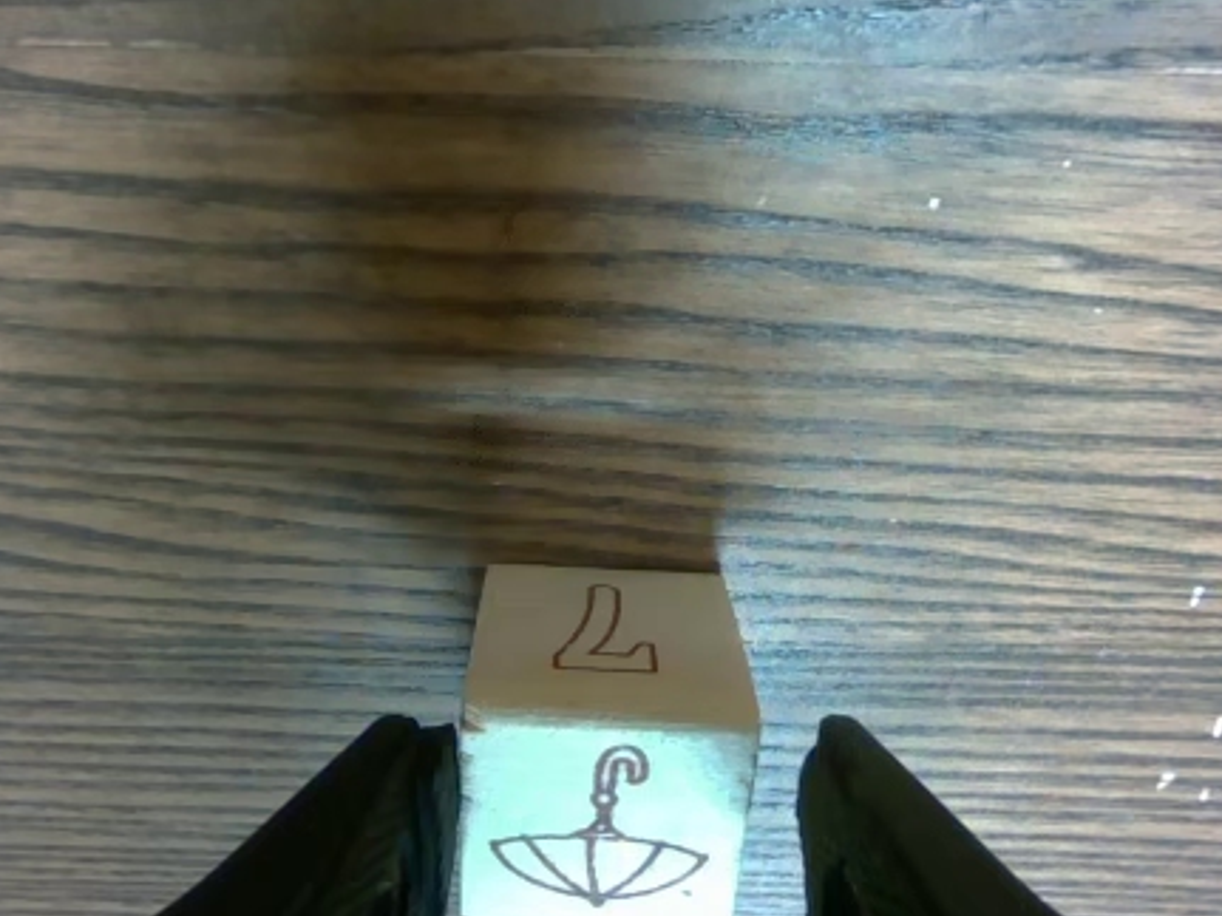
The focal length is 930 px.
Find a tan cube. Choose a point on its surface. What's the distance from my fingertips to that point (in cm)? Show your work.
Where the fingertips would meet: pixel (584, 767), depth ≈ 9.5 cm
Tan cube: pixel (611, 710), depth ≈ 9.2 cm
Forward = object depth − fingertip depth = 9.2 − 9.5 = -0.3 cm
Right of the fingertips ≈ 0.3 cm
Down from the fingertips ≈ -0.7 cm
Distance = √(forward² + right² + down²) = √((-0.3)² + 0.3² + (-0.7)²) = 0.8 cm
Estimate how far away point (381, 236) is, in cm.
10.3
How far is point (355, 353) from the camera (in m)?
0.108
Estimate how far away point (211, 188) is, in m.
0.101
